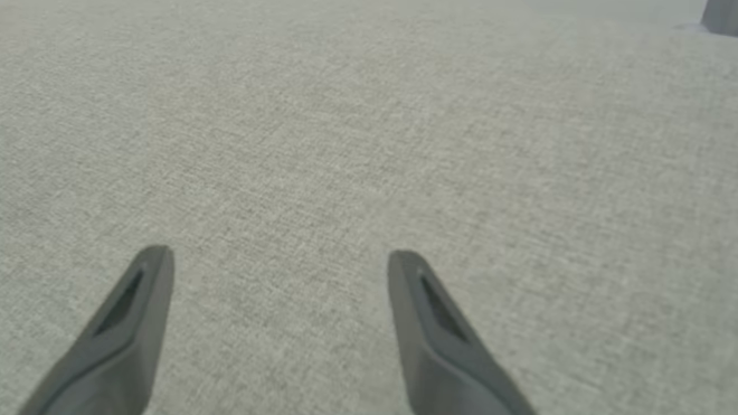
Report the depth value at the spot at column 272, row 303. Report lengths in cm. Just the number.
=> 14.8
Is the spot at column 294, row 224 nearer the camera than the spot at column 179, row 121, or is it the reverse?
=> spot at column 294, row 224
i need the depth for the spot at column 49, row 276
Report lengths in cm. Just the number.
=> 15.9
